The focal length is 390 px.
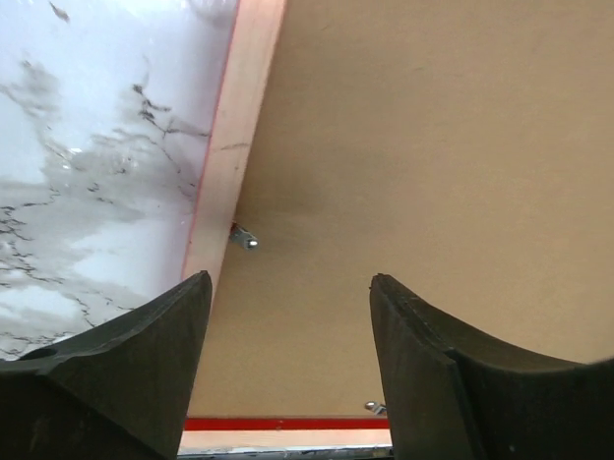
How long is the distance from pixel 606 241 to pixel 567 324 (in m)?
0.069

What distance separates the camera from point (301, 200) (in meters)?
0.187

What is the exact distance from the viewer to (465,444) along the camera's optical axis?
0.214 ft

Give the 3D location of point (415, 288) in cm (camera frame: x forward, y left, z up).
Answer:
(22.8, -6.5, -3.5)

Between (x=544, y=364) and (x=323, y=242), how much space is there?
5.59 inches

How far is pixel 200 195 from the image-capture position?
0.172m

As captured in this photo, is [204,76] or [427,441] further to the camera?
[204,76]

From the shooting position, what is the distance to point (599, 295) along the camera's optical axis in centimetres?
27.3

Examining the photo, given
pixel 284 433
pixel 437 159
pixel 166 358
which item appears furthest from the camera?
pixel 284 433

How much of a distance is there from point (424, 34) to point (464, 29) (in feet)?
0.064

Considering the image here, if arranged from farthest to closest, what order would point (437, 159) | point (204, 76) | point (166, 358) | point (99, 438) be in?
point (437, 159) > point (204, 76) > point (166, 358) > point (99, 438)

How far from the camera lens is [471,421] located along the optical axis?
0.060 meters

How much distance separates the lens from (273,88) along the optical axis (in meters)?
0.162

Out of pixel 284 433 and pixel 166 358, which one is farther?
pixel 284 433

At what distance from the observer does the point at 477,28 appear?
0.562 ft

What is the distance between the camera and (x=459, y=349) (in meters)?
0.076

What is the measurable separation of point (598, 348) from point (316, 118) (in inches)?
11.80

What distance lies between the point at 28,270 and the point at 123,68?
0.331ft

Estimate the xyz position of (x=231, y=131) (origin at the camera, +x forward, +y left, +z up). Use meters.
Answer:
(0.163, 0.032, 0.042)

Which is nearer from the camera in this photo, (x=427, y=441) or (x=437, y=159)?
(x=427, y=441)

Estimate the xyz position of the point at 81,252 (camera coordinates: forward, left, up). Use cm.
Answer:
(17.4, 10.2, -1.0)

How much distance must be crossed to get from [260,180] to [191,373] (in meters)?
0.090

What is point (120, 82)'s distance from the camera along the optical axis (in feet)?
0.487
